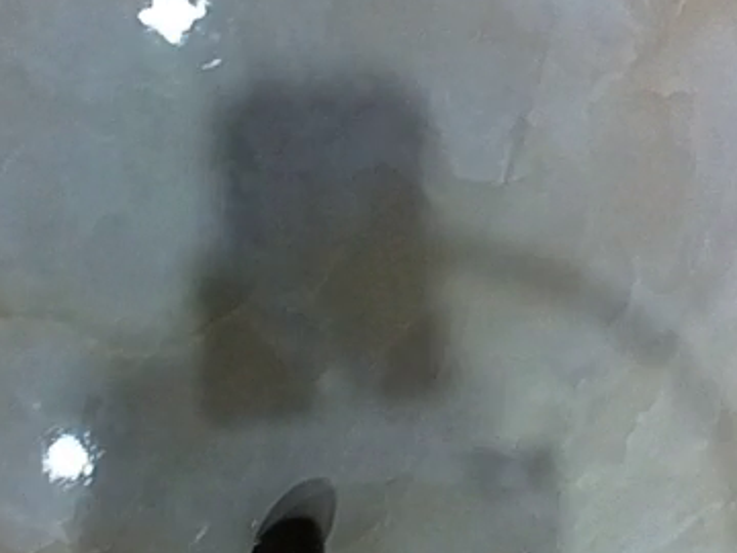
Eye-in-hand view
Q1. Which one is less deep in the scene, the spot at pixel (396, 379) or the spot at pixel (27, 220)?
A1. the spot at pixel (27, 220)

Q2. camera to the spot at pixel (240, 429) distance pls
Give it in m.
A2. ~0.133 m

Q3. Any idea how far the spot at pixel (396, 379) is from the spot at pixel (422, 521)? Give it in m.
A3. ~0.035 m

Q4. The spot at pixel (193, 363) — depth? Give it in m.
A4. ~0.128 m

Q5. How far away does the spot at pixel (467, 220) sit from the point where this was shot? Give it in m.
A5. ~0.130 m

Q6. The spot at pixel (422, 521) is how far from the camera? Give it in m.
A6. ~0.146 m

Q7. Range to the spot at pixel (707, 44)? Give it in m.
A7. ~0.131 m

